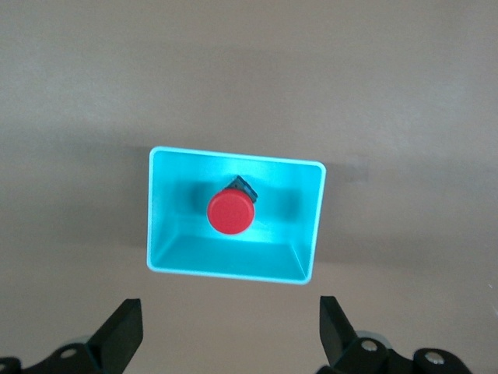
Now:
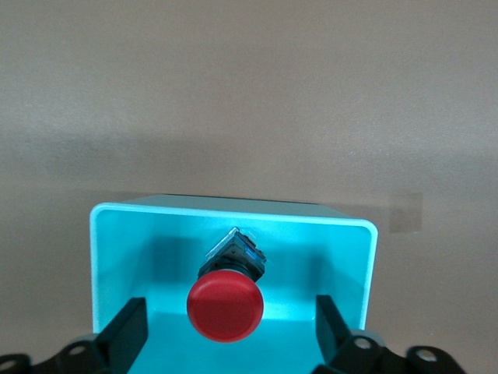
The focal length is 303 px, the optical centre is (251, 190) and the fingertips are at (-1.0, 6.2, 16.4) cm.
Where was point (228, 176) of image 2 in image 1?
[233, 139]
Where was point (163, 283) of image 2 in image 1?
[185, 214]
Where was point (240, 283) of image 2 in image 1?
[241, 197]
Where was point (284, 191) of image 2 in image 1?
[271, 150]
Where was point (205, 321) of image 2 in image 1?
[217, 219]
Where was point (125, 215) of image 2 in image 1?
[166, 159]
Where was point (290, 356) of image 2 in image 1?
[271, 260]
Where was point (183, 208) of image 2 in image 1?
[206, 150]
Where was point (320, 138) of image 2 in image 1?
[298, 114]
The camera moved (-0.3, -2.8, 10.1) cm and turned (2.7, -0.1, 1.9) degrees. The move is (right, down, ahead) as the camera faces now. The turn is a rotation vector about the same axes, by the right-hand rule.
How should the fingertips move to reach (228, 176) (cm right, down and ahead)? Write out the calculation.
Same point in image 1: (233, 139)
Lens distortion: small
Without the rotation = (233, 139) rotated by (-2.7, 0.1, -1.9) degrees = (232, 154)
Parallax in y = 154 − 176 = -22 px
Pixels from centre = 154 − 190 = -36 px
Depth = (focal length × move down − pixels from centre × move ahead) / parallax = (303 × (-2.8) − (-36) × 10.1) / (-22) = (-848.4 − (-363.6)) / (-22) = -484.8 / (-22) = 22.0 cm
Right of the camera = (x − centre x) × depth / focal length = (228 − 251) × 22.0 / 303 = -1.7 cm
Down from the camera = (y − centre y) × depth / focal length = (176 − 190) × 22.0 / 303 = -1.0 cm
From the fingertips = (right, down, depth) − fingertips = (-1.7, -1.0, 22.0) − (-1.0, 6.2, 16.4) = (-0.7, -7.2, 5.6) cm
Between the fingers? no
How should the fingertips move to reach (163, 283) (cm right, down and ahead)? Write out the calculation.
Same point in image 1: (185, 214)
Lens distortion: small
Without the rotation = (185, 214) rotated by (-2.7, 0.1, -1.9) degrees = (186, 231)
Parallax in y = 231 − 283 = -52 px
Pixels from centre = 231 − 190 = 41 px
Depth = (focal length × move down − pixels from centre × move ahead) / parallax = (303 × (-2.8) − 41 × 10.1) / (-52) = (-848.4 − 414.1) / (-52) = -1262.5 / (-52) = 24.3 cm
Right of the camera = (x − centre x) × depth / focal length = (163 − 251) × 24.3 / 303 = -7.1 cm
Down from the camera = (y − centre y) × depth / focal length = (283 − 190) × 24.3 / 303 = 7.5 cm
From the fingertips = (right, down, depth) − fingertips = (-7.1, 7.5, 24.3) − (-1.0, 6.2, 16.4) = (-6.1, 1.3, 7.9) cm
Between the fingers? no
